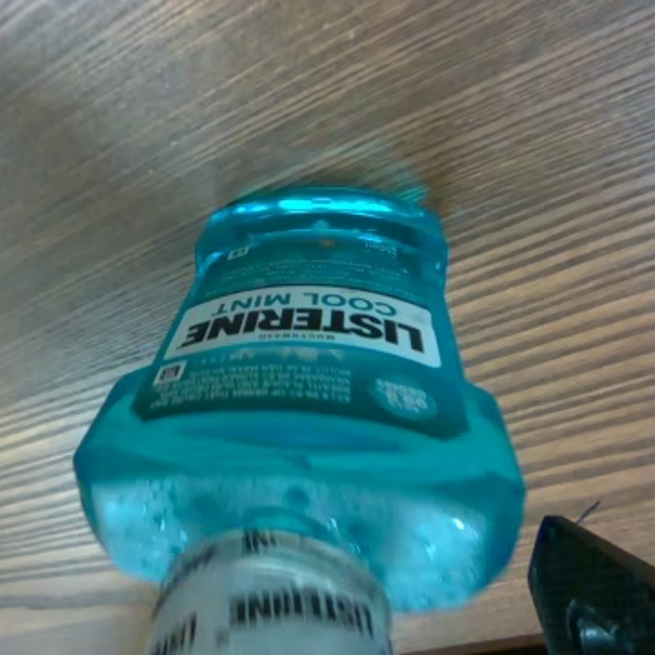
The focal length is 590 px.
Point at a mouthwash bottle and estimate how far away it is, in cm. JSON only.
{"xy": [299, 472], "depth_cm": 8.5}
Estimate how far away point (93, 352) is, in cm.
24.9
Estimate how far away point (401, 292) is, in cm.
13.5
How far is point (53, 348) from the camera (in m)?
0.251
